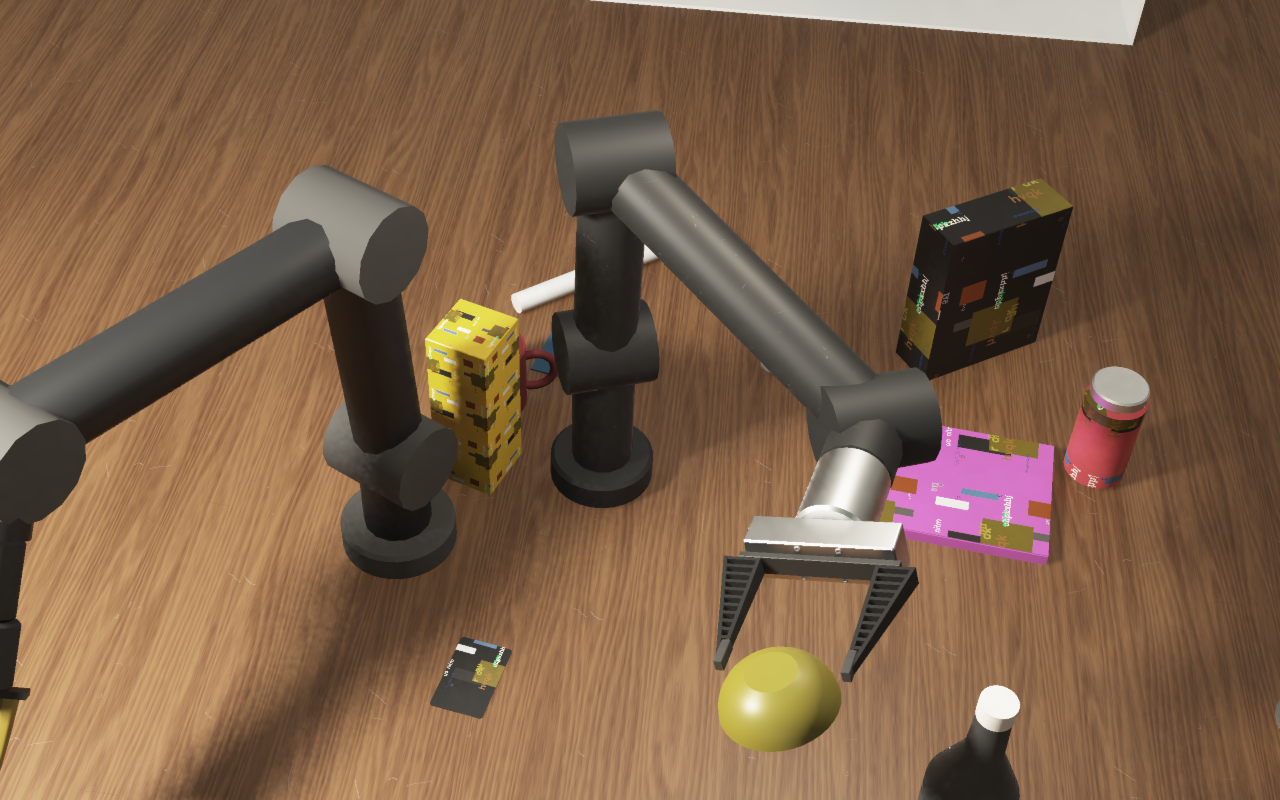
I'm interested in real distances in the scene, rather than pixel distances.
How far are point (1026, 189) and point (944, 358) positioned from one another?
0.707ft

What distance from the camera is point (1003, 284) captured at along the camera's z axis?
1831 mm

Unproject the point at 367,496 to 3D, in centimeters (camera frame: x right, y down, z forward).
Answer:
(-27.4, 9.7, 160.1)

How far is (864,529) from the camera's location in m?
1.255

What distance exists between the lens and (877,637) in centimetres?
118.9

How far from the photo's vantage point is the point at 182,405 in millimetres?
1813

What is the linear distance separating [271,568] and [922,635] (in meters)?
0.671

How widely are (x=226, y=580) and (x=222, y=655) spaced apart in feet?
0.313

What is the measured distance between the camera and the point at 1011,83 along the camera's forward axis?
2355 mm

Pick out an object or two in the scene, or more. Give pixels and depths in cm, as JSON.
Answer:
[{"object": "jar", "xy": [1107, 427], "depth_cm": 169.9}, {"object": "card", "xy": [471, 677], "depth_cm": 155.7}]

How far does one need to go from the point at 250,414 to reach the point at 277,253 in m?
0.526

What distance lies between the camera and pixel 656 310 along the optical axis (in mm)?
1960

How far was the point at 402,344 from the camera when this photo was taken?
1458mm

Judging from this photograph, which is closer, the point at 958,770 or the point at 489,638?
the point at 958,770

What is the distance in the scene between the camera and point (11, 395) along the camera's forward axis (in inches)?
48.42

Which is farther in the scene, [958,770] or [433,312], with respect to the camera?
[433,312]

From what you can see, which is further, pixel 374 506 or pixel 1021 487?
pixel 1021 487

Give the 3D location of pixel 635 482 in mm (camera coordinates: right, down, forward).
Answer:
(-5, 89, 1710)
